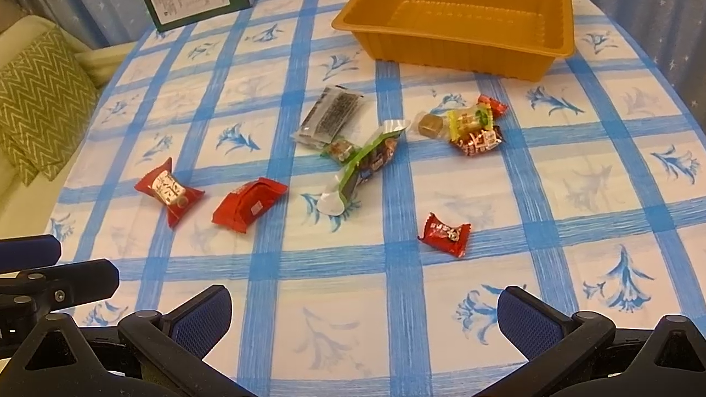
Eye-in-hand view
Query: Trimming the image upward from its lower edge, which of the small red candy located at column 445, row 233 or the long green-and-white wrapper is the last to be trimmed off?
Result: The long green-and-white wrapper.
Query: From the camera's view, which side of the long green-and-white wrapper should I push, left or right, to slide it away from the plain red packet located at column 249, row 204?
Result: Left.
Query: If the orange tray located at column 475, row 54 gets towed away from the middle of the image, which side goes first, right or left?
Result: Right.
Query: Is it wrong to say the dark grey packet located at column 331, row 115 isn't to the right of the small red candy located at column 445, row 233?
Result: No.
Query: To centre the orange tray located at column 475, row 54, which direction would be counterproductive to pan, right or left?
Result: Left.
